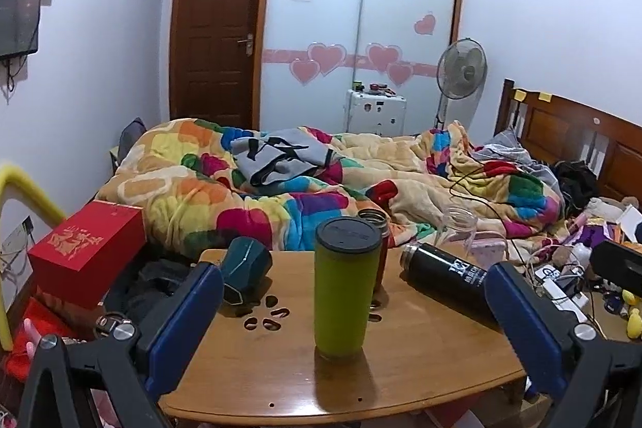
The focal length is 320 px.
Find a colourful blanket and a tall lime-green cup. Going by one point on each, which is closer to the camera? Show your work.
Colourful blanket: at (195, 198), depth ~ 69.2 cm
Tall lime-green cup: at (347, 245), depth ~ 28.1 cm
Compare the depths: 28.1 < 69.2
Closer to the camera: tall lime-green cup
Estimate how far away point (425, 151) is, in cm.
130.9
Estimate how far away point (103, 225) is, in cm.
49.9
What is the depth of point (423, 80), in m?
2.48
